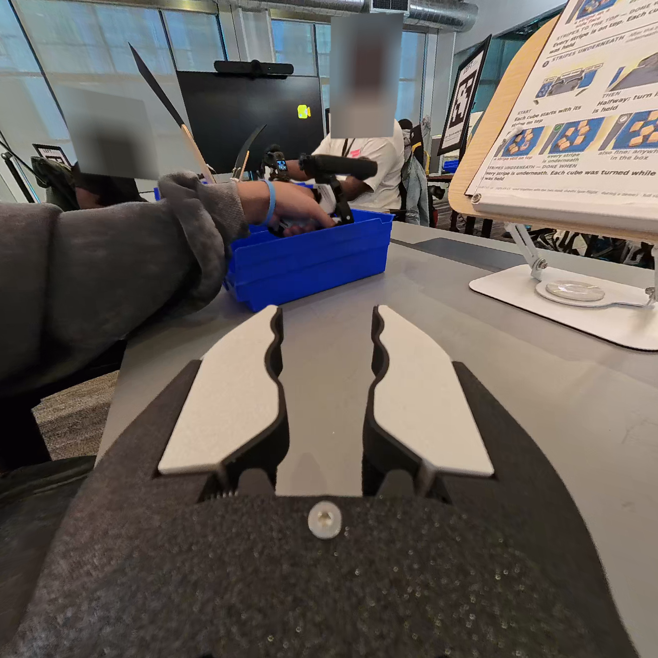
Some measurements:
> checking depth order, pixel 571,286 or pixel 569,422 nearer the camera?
The nearer to the camera, of pixel 571,286 and pixel 569,422, is pixel 569,422.
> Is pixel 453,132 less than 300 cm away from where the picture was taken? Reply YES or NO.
YES
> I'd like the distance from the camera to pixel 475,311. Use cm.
Seen from the camera, pixel 475,311 lies at a depth of 37.3 cm.
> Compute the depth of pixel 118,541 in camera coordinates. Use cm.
From the look of it, pixel 118,541 is 5.0 cm from the camera.
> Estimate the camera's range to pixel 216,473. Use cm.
The camera depth at pixel 216,473 is 6.1 cm.
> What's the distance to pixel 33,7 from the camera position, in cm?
The depth of pixel 33,7 is 318.1 cm.
